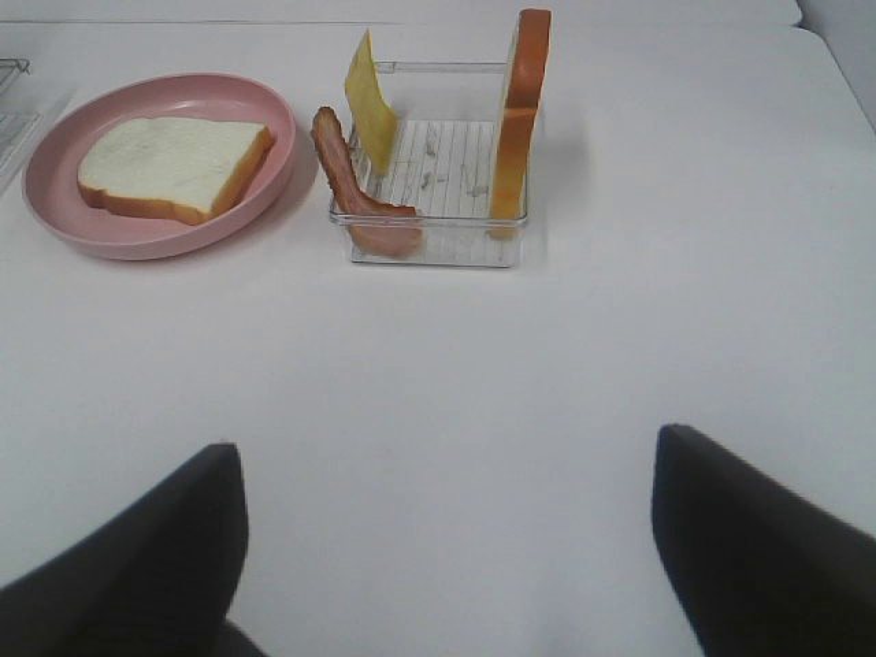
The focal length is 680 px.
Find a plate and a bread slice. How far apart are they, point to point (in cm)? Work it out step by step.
Plate: pixel (216, 96), depth ≈ 60.0 cm
Bread slice: pixel (166, 167), depth ≈ 52.0 cm
Offset across the image ≈ 7.9 cm
Depth offset = 60.0 - 52.0 = 8.0 cm
Total distance = √(offset across the image² + depth offset²) = √(7.9² + 8.0²) = 11.2 cm
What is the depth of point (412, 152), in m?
0.56
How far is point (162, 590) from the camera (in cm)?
8.7
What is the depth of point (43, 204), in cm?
50.7
